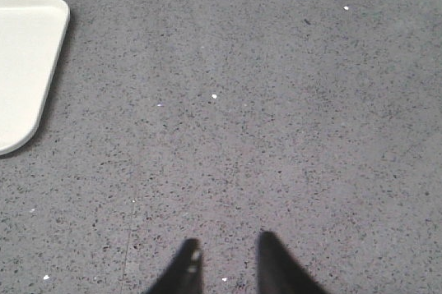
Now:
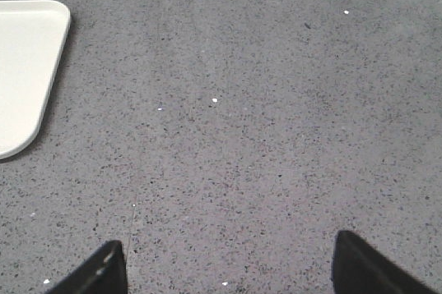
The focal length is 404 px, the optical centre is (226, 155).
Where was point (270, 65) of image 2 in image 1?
[270, 61]
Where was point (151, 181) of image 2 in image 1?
[151, 177]
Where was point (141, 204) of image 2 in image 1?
[140, 200]
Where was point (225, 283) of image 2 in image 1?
[224, 279]
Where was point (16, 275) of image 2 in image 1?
[15, 271]
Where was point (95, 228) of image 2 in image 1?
[94, 224]
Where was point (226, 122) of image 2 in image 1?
[226, 118]
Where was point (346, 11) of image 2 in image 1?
[346, 7]
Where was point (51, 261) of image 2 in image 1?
[50, 257]
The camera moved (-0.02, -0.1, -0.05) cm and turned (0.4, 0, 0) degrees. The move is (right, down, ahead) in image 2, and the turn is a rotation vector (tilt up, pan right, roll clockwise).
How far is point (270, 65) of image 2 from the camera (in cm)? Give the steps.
Match in image 1: (270, 61)
Lens distortion: small
Corrected for the turn = (270, 61) rotated by (-0.4, 0, 0) degrees = (270, 64)
Parallax in y = 64 - 65 = -1 px, too small to triangulate
Depth by eye: about 42.3 cm
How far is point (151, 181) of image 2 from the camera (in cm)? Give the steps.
Match in image 1: (151, 177)
Lens distortion: small
Corrected for the turn = (151, 177) rotated by (-0.4, 0, 0) degrees = (151, 180)
Parallax in y = 180 - 181 = -1 px, too small to triangulate
Depth by eye: about 33.8 cm
